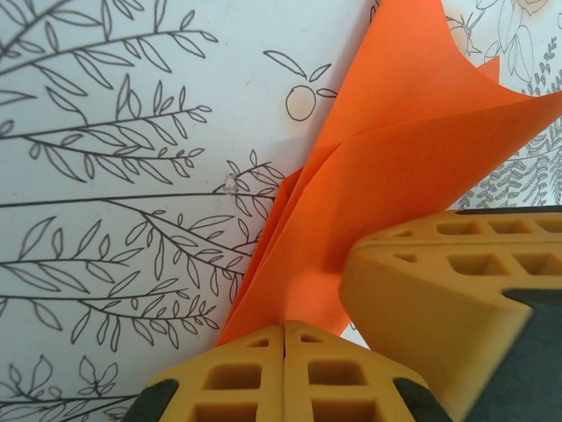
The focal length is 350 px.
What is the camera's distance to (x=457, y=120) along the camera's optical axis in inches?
3.45

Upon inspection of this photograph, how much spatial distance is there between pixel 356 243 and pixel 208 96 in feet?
0.172

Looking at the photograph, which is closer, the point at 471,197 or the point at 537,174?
the point at 471,197

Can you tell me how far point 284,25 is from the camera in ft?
0.234

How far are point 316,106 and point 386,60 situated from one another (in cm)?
2.3

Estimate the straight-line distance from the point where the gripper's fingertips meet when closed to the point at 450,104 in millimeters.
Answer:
86

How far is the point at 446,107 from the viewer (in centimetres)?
10.5

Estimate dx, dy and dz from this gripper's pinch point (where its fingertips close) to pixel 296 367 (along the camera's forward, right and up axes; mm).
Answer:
(-27, 2, 4)

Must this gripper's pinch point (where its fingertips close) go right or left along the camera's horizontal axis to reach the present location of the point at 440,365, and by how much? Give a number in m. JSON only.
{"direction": "right", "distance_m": 0.030}

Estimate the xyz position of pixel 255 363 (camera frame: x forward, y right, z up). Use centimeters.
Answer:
(7.1, -0.5, -3.1)

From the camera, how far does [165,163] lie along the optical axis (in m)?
0.065

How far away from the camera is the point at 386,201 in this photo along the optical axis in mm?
95

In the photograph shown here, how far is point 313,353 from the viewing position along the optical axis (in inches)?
2.85

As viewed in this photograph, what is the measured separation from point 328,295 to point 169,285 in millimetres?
47

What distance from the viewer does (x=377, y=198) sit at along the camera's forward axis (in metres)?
0.093

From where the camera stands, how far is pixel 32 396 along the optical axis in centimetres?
6.3

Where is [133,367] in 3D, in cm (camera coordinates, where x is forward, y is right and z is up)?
(7.2, -3.0, -3.3)

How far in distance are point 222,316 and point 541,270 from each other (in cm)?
7.1

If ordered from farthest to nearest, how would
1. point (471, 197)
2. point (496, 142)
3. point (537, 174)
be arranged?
point (537, 174), point (471, 197), point (496, 142)

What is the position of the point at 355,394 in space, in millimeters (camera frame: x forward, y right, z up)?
(58, 13, -31)

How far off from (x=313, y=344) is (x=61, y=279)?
0.172ft

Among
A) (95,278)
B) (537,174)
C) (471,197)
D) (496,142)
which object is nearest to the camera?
(95,278)

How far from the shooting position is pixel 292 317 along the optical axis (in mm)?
93

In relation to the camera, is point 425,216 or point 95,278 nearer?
point 95,278

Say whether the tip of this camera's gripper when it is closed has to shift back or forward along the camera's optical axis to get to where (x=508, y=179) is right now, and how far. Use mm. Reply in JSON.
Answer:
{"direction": "forward", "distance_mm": 57}
